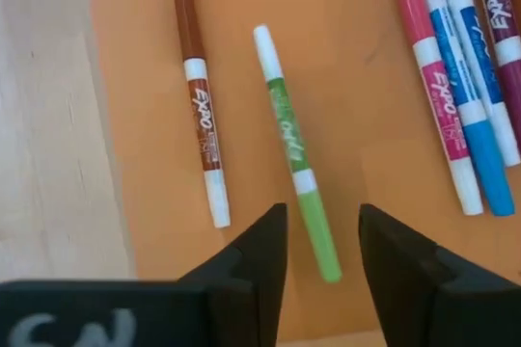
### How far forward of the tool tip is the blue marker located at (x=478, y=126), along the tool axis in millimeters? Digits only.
49

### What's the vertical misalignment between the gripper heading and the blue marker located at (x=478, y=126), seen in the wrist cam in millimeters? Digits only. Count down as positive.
-26

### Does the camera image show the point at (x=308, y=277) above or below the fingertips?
Below

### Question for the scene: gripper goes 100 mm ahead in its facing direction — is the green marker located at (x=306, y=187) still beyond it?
No

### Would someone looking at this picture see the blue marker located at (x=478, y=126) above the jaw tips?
Yes

